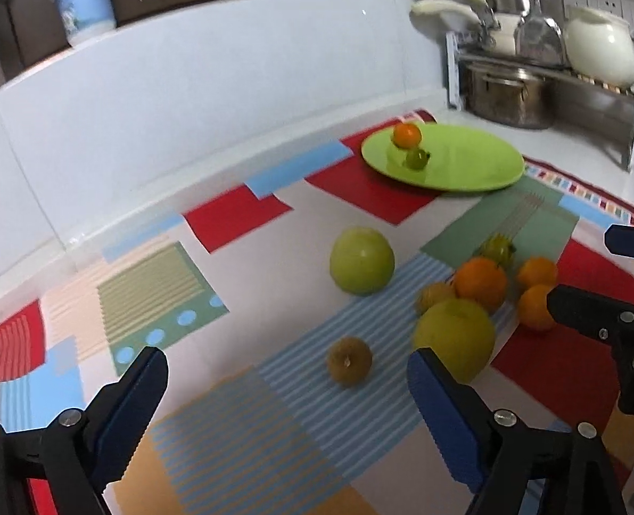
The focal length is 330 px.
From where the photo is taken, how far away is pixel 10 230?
9.56 inches

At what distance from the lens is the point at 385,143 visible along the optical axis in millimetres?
438

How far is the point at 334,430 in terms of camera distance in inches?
6.60

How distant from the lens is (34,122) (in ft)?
0.718

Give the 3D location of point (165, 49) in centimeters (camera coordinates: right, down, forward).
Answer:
(-16.0, -22.9, 27.6)

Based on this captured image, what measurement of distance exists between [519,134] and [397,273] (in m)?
0.439

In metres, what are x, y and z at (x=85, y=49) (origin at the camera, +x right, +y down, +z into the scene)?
(-0.229, -0.216, 0.219)

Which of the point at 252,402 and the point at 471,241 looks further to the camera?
the point at 471,241

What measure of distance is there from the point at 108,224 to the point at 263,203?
0.609 ft

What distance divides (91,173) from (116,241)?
0.280ft

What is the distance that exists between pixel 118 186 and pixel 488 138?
0.498 metres

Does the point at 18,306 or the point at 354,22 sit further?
the point at 354,22

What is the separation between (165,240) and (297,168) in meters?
0.191

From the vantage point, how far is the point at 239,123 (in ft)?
1.239

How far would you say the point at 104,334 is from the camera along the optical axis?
0.243 metres

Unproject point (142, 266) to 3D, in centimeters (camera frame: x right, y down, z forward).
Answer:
(-18.3, 0.9, 30.9)

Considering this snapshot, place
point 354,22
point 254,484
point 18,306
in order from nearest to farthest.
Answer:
point 254,484, point 18,306, point 354,22

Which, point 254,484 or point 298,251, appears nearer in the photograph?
point 254,484

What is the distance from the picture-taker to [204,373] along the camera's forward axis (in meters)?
0.207

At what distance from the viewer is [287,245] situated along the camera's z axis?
309mm

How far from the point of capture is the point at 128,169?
1.033ft

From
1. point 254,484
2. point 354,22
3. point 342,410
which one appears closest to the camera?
point 254,484

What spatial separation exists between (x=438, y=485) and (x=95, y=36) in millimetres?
471
